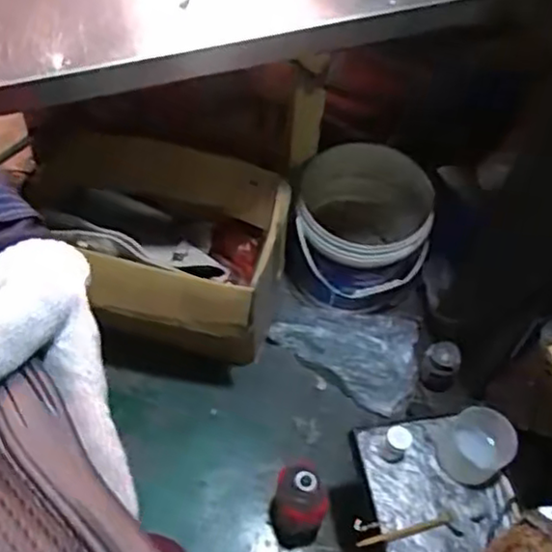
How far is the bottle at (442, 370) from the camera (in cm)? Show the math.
Endpoints: (440, 341), (440, 392)
Physical span ~ 9.5 cm
Apparent span = 392 - 341 = 51 px
Focal length ~ 680 px
Depth = focal length * physical span / apparent span = 680 * 9.5 / 51 = 126.7 cm
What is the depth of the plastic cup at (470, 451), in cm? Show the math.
Endpoints: (445, 473), (507, 418)
Physical span ~ 12.1 cm
Apparent span = sqrt((507 - 445)**2 + (473 - 418)**2) = 83 px
Depth = focal length * physical span / apparent span = 680 * 12.1 / 83 = 99.1 cm
